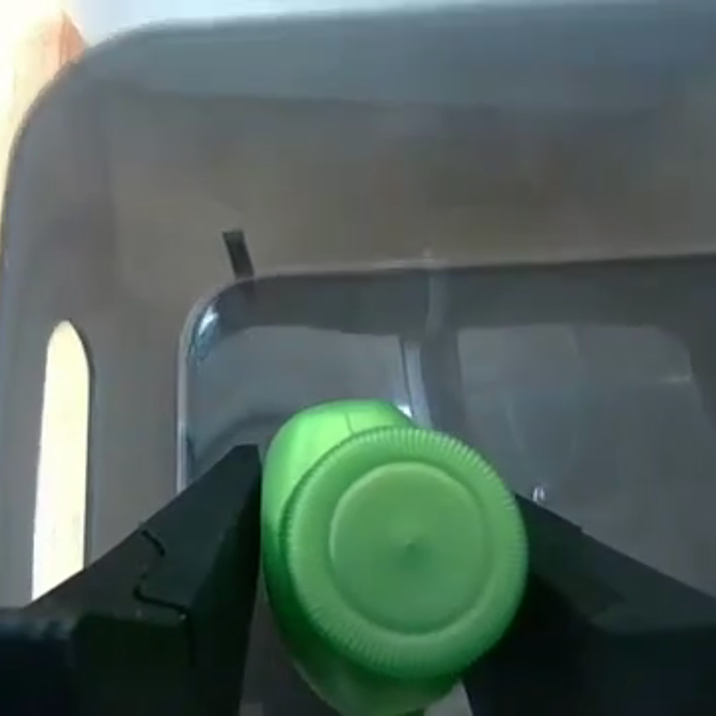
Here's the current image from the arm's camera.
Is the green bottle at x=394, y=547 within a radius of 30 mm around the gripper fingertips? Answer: No.
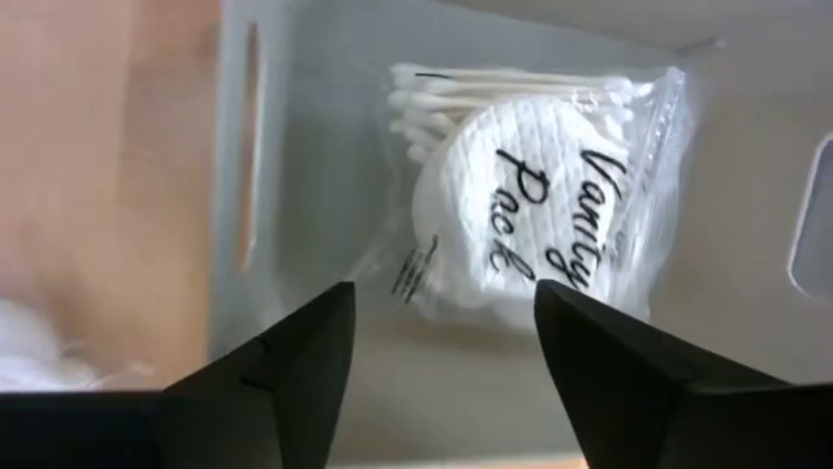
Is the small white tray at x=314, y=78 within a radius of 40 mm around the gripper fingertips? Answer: No.
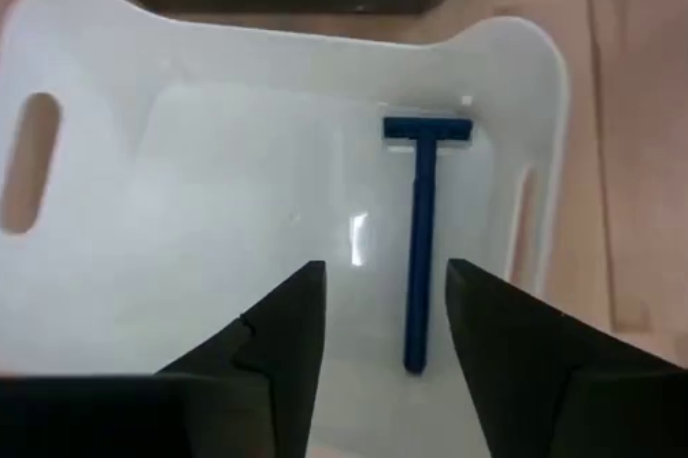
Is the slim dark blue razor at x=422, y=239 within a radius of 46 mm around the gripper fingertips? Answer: No.
